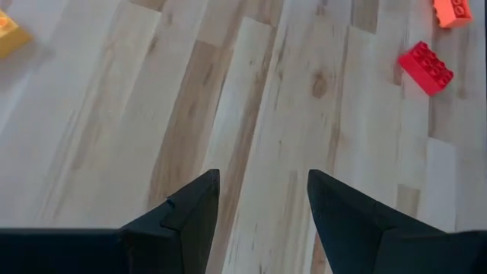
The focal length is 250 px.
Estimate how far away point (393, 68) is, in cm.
32.9
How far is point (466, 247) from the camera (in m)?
0.04
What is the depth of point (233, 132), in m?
0.27
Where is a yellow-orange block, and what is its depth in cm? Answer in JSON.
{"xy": [14, 36], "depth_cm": 22.8}
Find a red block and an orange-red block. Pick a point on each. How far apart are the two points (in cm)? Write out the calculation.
Red block: at (423, 65), depth ≈ 31.3 cm
Orange-red block: at (453, 14), depth ≈ 34.1 cm
Offset across the image ≈ 10.2 cm
Depth offset = 34.1 - 31.3 = 2.8 cm
Total distance = √(offset across the image² + depth offset²) = √(10.2² + 2.8²) = 10.6 cm
